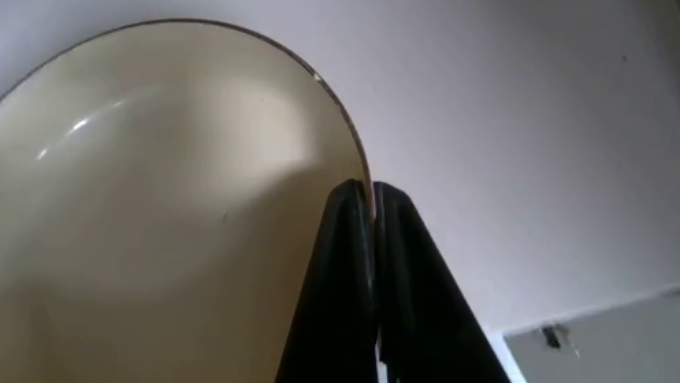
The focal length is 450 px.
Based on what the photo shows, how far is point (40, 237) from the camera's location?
14.6 centimetres

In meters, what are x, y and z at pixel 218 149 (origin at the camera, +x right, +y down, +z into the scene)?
(-0.041, -0.014, 0.151)

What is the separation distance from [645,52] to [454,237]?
0.098 metres

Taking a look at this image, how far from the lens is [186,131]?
152 mm

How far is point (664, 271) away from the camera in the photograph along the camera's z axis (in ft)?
0.475

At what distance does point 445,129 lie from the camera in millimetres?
160

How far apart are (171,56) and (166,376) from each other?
10.3 centimetres

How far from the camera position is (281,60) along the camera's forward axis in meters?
0.139

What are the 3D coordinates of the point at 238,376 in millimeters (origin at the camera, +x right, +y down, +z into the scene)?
(-32, 58, 136)

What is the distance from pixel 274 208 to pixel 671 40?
154 mm

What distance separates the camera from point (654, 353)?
0.212 meters

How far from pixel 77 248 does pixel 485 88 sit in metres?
0.153

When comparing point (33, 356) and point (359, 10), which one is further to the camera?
point (359, 10)

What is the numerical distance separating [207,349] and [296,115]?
0.080 meters

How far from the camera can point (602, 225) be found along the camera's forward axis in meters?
0.150

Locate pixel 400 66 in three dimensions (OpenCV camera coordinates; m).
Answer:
(0.022, -0.046, 0.167)

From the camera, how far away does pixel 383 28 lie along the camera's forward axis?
171 mm

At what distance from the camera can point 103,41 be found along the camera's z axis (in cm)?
14.2

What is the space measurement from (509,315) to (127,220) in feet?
0.429
